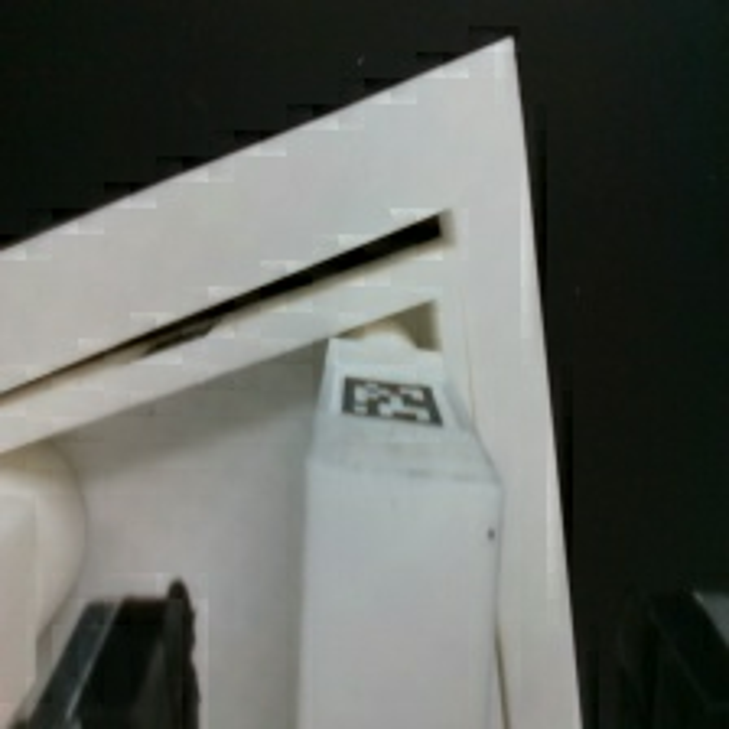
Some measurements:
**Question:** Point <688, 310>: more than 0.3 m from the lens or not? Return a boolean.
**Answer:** False

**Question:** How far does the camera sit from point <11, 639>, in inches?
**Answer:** 5.5

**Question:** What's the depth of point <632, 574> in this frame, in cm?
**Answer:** 17.8

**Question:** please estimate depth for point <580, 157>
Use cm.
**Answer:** 16.3

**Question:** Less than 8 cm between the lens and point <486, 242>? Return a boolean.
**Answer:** False

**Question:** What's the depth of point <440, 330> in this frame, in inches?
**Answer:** 5.5

